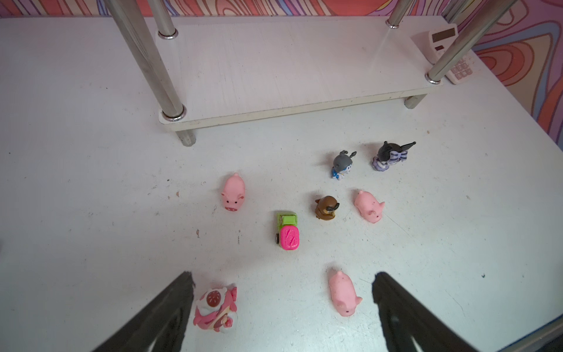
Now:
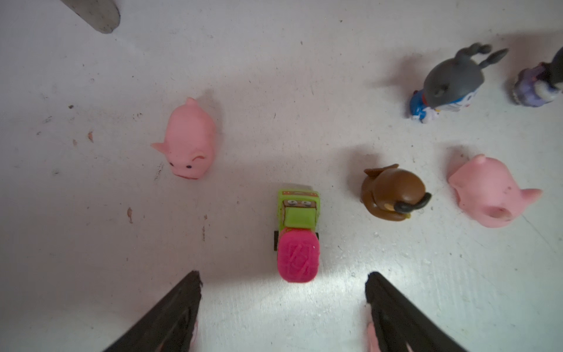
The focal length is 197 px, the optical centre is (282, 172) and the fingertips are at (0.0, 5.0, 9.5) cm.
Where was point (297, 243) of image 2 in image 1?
[289, 229]
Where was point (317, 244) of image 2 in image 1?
[298, 232]
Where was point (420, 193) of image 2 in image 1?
[334, 202]
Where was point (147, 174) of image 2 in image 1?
[208, 211]
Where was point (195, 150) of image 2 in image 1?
[239, 194]
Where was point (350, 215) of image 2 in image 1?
[312, 224]
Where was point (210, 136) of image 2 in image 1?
[244, 189]
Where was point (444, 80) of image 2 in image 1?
[337, 162]
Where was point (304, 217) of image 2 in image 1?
[291, 219]
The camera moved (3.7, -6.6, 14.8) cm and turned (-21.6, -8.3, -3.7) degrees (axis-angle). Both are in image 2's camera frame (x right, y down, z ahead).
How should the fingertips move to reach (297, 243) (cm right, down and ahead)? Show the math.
In image 1: (289, 229)
Lens distortion: small
With the camera's turn undone = (289, 229) rotated by (21.6, 8.3, 3.7) degrees = (316, 155)
Disparity in y = 155 - 243 = -88 px
Pixels from centre = 155 - 172 = -17 px
Depth = (focal length * move down - pixels from centre * move ahead) / disparity = (197 * (-6.6) - (-17) * 14.8) / (-88) = (-1300.2 - (-251.6)) / (-88) = -1048.6 / (-88) = 11.9 cm
Right of the camera: about 0.9 cm
Down from the camera: about 4.0 cm
Offset = (right, down, depth) - fingertips = (0.9, 4.0, 11.9) - (0.0, 5.0, 9.5) = (0.9, -1.0, 2.4) cm
Would the fingertips close on that exact spot? no
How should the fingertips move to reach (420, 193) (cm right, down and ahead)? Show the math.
In image 1: (334, 202)
Lens distortion: small, but non-square pixels can throw off triangulation
Estimated depth: about 10.6 cm
Right of the camera = (x - centre x) * depth / focal length = (420 - 282) * 10.6 / 197 = 7.4 cm
Down from the camera = (y - centre y) * depth / focal length = (193 - 172) * 10.6 / 197 = 1.1 cm
Offset = (right, down, depth) - fingertips = (7.4, 1.1, 10.6) - (0.0, 5.0, 9.5) = (7.4, -3.9, 1.1) cm
Would the fingertips close on that exact spot? no
